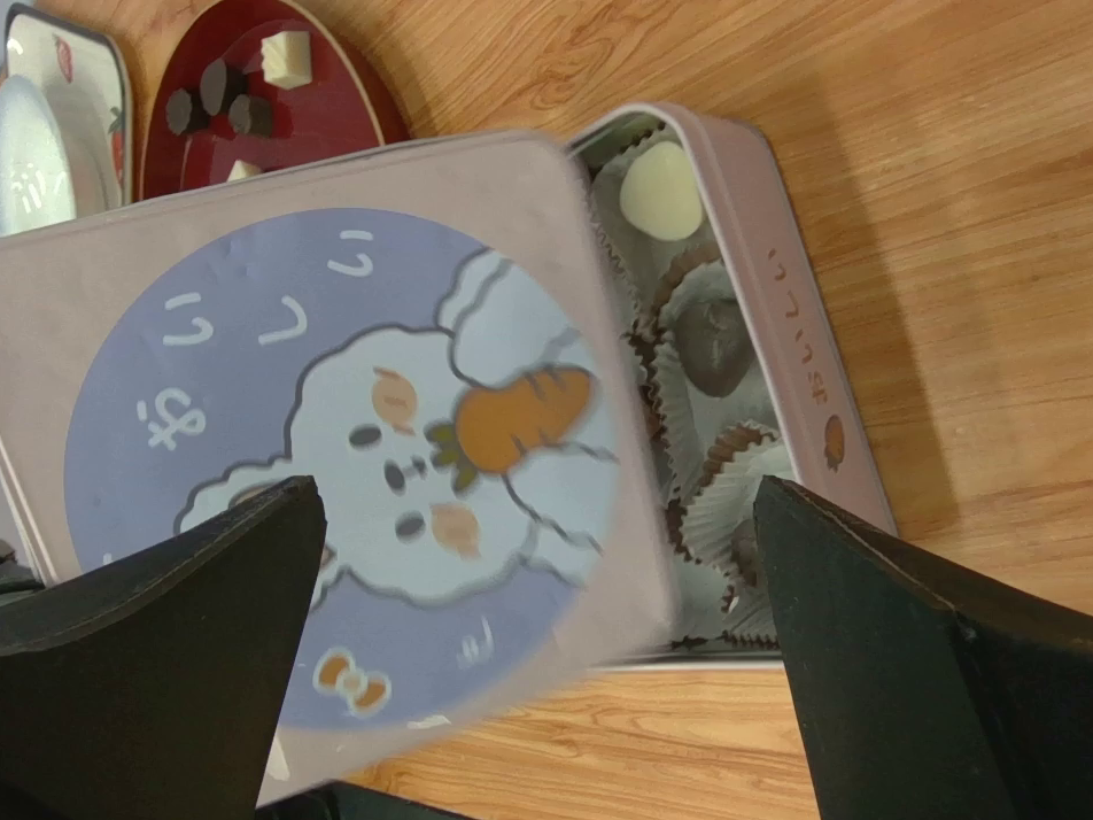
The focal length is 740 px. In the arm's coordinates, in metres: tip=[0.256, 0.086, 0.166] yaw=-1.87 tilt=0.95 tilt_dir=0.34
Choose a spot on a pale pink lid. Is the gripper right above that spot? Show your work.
Pale pink lid: pixel (315, 431)
Going straight down, the gripper lands at: (785, 412)
Error right in the picture ≈ -0.097 m
Error up in the picture ≈ 0.000 m
Picture right, in the arm's axes = (cos(yaw), sin(yaw)) = (cos(-1.87), sin(-1.87)) = (-0.295, -0.956)
Picture up, in the arm's axes = (-sin(yaw), cos(yaw)) = (0.956, -0.295)
Move = error right × picture right + error up × picture up = -0.097 × (-0.295, -0.956) + 0.000 × (0.956, -0.295) = (0.029, 0.093) m
Goal = tip + move = (0.256, 0.086) + (0.029, 0.093) = (0.285, 0.179) m
Length of the move = √(0.029² + 0.093²) = 0.097 m
Lined up (within 0.02 m)? 0.097 ≥ 0.02, so no
